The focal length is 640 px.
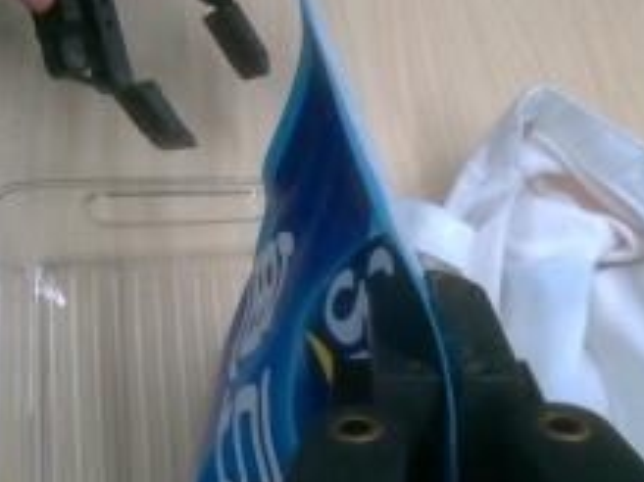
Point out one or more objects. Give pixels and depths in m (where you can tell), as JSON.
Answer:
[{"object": "tray", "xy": [107, 368], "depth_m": 0.328}, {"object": "white bag", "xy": [621, 292], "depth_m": 0.366}, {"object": "pouch", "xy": [307, 292]}]

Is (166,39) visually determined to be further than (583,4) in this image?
No

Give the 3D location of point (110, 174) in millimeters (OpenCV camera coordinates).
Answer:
(-119, -37, 370)

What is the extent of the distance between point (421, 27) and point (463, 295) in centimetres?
39.2

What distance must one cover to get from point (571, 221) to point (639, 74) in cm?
19.6

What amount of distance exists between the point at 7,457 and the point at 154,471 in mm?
68

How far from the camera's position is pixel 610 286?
367mm

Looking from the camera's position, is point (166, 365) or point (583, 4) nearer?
point (166, 365)

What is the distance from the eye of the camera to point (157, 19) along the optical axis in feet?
1.366

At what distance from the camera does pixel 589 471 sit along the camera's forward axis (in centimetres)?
6.0

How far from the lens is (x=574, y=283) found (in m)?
0.318

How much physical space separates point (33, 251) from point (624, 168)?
0.321 meters

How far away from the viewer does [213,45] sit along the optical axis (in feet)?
1.367

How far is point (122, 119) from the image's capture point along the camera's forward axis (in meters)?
0.385

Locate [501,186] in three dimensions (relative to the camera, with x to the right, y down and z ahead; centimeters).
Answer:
(9.5, -2.9, 33.6)

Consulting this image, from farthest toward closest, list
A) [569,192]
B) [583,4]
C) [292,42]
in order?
[583,4] → [292,42] → [569,192]

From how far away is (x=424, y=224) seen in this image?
287mm

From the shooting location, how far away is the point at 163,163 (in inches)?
14.90
